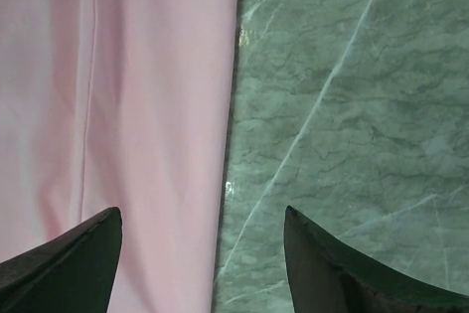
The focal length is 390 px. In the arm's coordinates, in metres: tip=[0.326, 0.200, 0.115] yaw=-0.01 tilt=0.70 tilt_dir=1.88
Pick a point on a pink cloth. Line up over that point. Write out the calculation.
Pink cloth: pixel (88, 42)
Where the gripper would land: (250, 165)
Offset right in the image ≈ -0.105 m
Offset up in the image ≈ 0.077 m
Image right, in the arm's axes = (cos(yaw), sin(yaw)) = (cos(-0.01), sin(-0.01)) = (1.000, -0.010)
Image up, in the arm's axes = (-sin(yaw), cos(yaw)) = (0.010, 1.000)
Move = offset right × image right + offset up × image up = -0.105 × (1.000, -0.010) + 0.077 × (0.010, 1.000) = (-0.104, 0.078) m
Goal = tip + move = (0.326, 0.200) + (-0.104, 0.078) = (0.222, 0.278) m
Length of the move = √((-0.104)² + 0.078²) = 0.130 m
Already lined up (within 0.02 m)? 0.130 ≥ 0.02, so no
